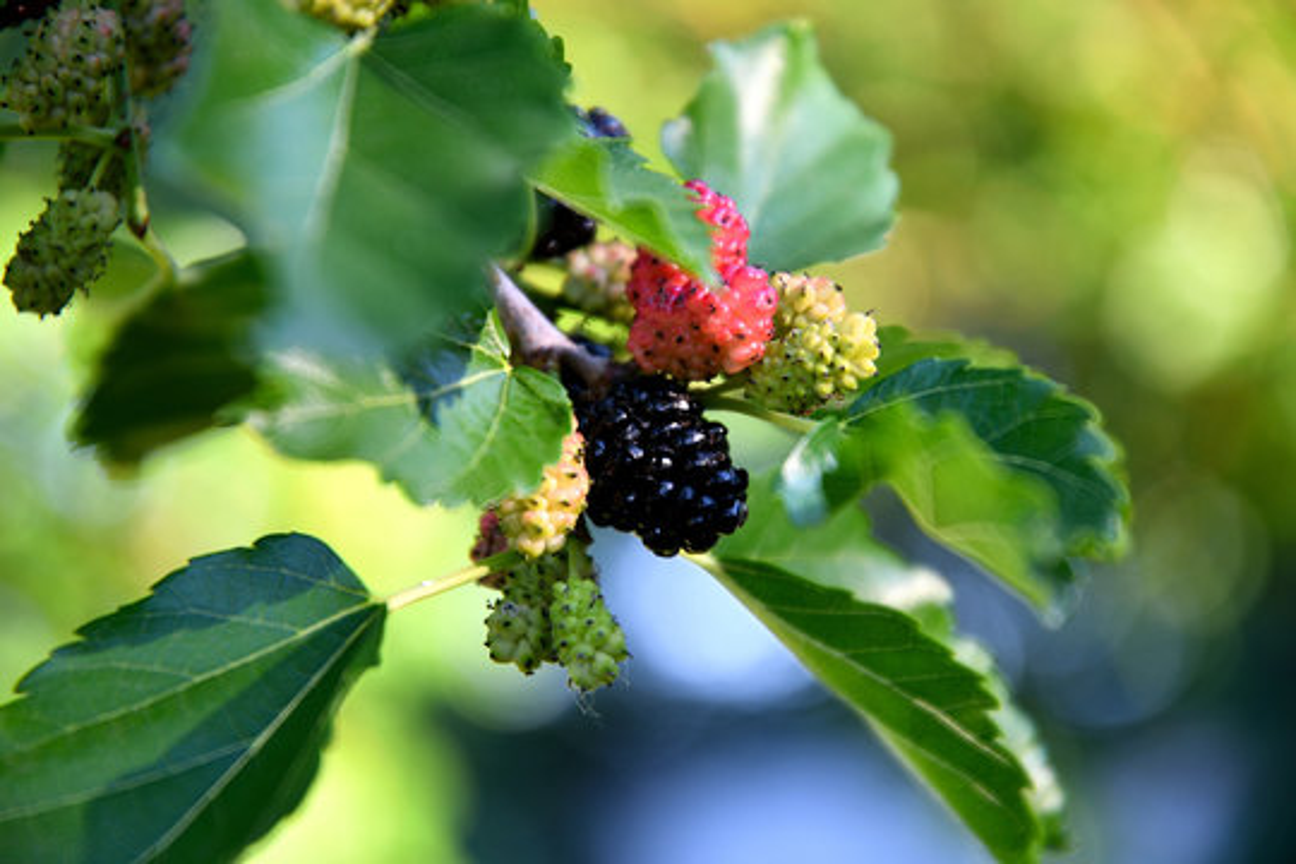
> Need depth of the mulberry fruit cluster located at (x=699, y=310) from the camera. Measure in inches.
~10.0 inches.
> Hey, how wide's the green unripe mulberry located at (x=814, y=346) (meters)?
~0.014 meters.
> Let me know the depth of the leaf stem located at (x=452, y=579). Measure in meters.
~0.262 meters.
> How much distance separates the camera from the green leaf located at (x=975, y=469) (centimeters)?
~22.2 centimeters.
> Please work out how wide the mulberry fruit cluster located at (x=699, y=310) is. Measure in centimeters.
~1.9 centimeters.
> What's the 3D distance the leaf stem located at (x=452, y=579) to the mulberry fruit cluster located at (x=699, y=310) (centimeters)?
~4.8 centimeters.
